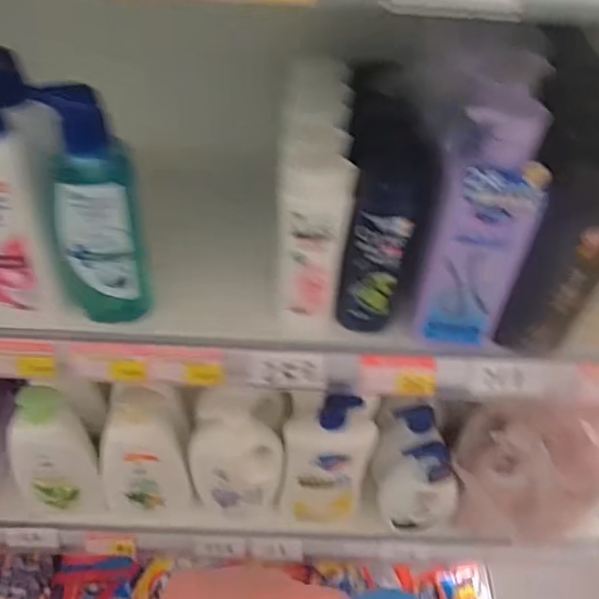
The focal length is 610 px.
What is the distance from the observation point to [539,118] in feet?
1.416

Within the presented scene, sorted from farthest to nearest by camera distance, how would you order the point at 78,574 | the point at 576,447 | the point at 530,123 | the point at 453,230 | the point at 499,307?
1. the point at 78,574
2. the point at 576,447
3. the point at 499,307
4. the point at 453,230
5. the point at 530,123

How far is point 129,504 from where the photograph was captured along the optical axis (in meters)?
0.859

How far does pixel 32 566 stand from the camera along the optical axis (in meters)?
1.162

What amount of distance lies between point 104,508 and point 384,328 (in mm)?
521

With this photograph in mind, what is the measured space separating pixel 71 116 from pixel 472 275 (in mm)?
339

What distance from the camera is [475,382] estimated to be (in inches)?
22.86

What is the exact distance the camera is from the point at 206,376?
0.590 m

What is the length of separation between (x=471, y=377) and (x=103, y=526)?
578 mm

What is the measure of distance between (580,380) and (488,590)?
3.137 feet

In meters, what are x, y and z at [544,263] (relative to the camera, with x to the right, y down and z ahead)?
(0.200, -0.030, 0.497)

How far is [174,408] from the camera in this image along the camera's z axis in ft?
2.756

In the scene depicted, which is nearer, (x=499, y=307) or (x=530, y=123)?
(x=530, y=123)

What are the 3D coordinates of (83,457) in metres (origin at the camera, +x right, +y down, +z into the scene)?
(-0.288, 0.211, 0.814)

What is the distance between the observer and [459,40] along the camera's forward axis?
0.504m

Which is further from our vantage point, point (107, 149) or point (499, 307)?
point (499, 307)

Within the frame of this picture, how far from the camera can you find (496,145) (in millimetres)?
442

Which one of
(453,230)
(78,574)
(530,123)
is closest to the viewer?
(530,123)

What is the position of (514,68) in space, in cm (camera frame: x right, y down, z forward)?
(16.5, -17.7, 46.8)

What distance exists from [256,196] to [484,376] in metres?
0.273

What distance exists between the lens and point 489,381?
0.581 meters

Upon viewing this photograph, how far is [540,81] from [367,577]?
104.6 centimetres

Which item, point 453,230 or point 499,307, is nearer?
point 453,230
